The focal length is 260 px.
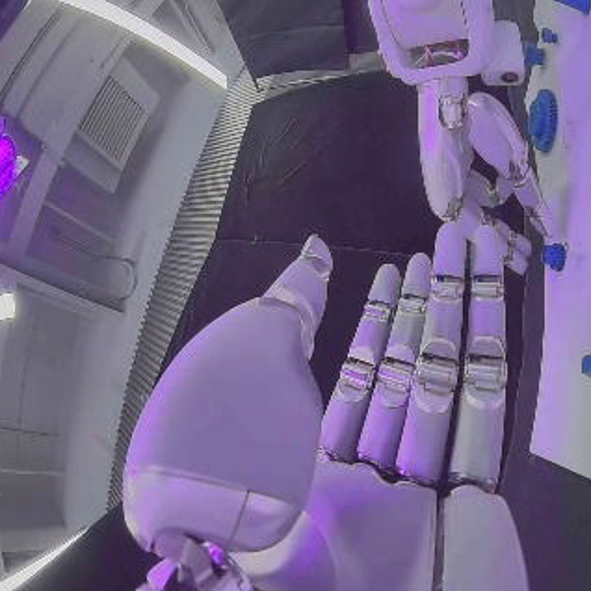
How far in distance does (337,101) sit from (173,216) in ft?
4.365

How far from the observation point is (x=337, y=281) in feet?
2.705

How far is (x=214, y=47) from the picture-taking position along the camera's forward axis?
2146mm

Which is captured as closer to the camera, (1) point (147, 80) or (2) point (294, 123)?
(2) point (294, 123)

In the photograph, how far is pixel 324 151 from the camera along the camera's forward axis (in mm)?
1011

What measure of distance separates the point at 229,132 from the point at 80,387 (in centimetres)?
182.6

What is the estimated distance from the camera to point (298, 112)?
3.834 feet

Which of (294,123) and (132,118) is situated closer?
(294,123)

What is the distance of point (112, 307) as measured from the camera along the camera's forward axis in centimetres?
161.8

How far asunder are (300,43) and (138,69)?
68.85 inches

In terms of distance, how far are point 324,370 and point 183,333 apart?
77.2 centimetres

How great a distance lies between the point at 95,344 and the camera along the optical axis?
5.039ft

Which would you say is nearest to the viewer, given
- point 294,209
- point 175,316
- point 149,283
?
point 294,209

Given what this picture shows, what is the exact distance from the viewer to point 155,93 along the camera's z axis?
6.283 ft

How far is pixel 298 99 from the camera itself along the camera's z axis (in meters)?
1.204

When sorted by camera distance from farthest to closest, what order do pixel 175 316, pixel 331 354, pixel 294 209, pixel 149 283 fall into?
pixel 149 283 > pixel 175 316 > pixel 294 209 > pixel 331 354

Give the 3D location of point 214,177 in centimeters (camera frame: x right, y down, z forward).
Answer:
(-49.2, -57.9, 143.4)

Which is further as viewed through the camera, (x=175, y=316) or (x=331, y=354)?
(x=175, y=316)

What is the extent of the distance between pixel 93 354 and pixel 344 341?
1.854 m

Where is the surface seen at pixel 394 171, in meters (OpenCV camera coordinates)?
(0.350, -0.357, 0.818)

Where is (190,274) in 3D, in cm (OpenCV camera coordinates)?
(-58.0, -10.0, 132.2)

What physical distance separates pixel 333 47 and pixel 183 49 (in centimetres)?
106.7

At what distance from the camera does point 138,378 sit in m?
1.395
